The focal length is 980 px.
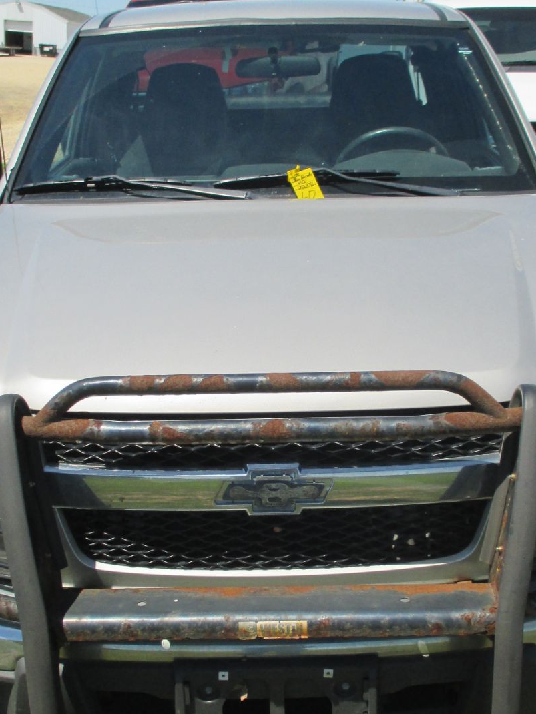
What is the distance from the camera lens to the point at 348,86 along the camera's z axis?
3.50m

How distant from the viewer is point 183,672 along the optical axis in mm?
2010

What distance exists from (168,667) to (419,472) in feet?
2.18

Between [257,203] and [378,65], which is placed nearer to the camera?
[257,203]

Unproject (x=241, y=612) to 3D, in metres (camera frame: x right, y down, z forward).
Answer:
(-0.05, 0.50, 1.91)

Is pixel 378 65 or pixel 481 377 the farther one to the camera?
pixel 378 65

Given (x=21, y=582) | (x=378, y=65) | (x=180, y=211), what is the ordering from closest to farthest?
(x=21, y=582) → (x=180, y=211) → (x=378, y=65)

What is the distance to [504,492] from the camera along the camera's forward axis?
196 centimetres

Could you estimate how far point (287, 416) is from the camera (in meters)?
2.01

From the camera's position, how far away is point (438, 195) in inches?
119

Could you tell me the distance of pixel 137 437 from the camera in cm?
188

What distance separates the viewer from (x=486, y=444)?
2022 millimetres

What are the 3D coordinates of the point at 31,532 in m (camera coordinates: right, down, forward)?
(-0.46, 0.35, 1.92)

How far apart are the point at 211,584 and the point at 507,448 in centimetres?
68

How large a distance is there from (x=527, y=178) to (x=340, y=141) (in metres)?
0.63

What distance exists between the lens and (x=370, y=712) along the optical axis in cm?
203

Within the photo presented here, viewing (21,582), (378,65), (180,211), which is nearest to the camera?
(21,582)

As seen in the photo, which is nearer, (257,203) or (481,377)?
(481,377)

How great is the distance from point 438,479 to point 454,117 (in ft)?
6.08

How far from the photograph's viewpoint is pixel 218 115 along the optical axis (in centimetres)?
339

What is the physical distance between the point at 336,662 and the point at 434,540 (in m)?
0.34

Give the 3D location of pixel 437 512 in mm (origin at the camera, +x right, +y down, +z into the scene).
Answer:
(364, 333, 2089)

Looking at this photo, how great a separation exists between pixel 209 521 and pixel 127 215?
45.5 inches
